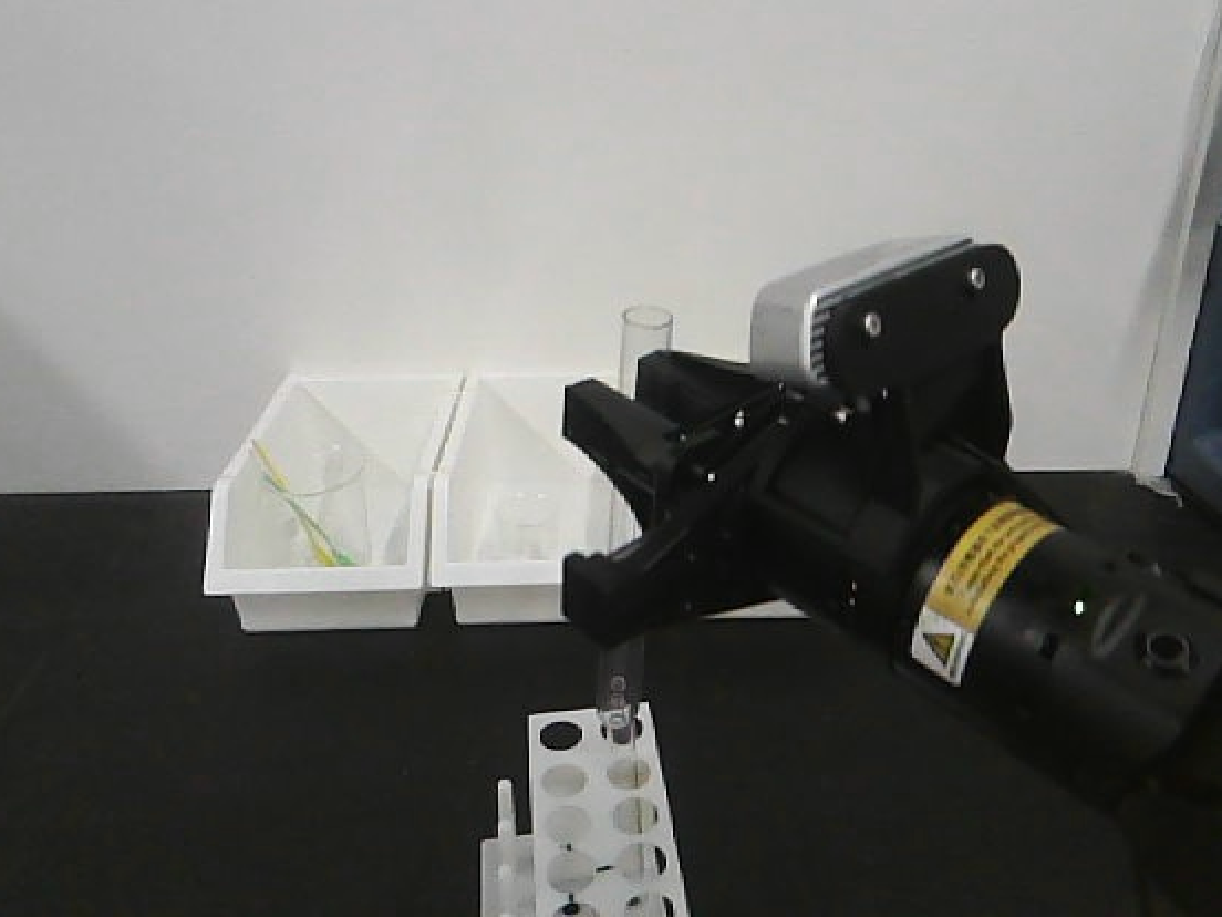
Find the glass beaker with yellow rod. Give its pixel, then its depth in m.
(326, 488), 0.985 m
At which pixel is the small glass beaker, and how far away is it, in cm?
(527, 519), 94.4 cm
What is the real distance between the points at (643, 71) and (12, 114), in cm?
50.2
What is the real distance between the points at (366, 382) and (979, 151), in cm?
56.4
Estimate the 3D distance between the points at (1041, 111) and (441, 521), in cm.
58.6
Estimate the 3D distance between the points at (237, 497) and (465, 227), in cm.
28.4
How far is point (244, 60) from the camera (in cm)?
86.8
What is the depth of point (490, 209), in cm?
91.4
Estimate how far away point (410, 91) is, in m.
0.88
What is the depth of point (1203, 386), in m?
0.97
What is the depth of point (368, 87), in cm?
87.5
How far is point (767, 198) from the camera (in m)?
0.92
